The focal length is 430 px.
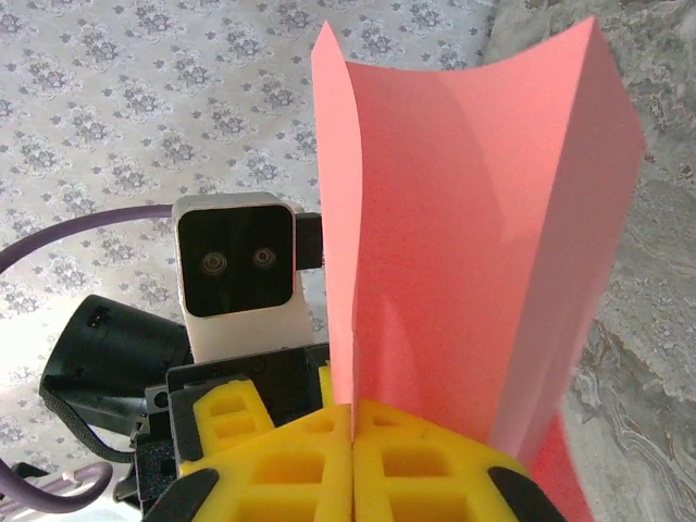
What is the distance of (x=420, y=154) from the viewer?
0.100 meters

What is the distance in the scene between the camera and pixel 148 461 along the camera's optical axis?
0.149m

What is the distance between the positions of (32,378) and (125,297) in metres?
0.158

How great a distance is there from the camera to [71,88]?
0.581m

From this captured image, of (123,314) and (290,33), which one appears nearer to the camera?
(123,314)

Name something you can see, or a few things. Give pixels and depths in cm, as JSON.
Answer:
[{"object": "sheet", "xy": [480, 250], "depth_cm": 9.6}]

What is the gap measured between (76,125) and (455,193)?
2.162 feet

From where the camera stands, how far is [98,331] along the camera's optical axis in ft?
0.690

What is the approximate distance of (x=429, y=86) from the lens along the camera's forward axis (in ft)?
0.338

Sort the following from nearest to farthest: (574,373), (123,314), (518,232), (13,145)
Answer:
(518,232)
(123,314)
(574,373)
(13,145)

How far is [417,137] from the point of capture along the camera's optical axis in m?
0.101

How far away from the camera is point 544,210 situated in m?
0.096

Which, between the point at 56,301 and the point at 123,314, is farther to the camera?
the point at 56,301

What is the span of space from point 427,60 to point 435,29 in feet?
0.152

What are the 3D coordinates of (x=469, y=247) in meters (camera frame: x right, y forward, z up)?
(0.027, 0.097, 0.003)

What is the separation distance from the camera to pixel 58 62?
574mm

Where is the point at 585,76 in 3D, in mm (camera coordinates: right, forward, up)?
(55, 97, 43)

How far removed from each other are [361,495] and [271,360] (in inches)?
4.35
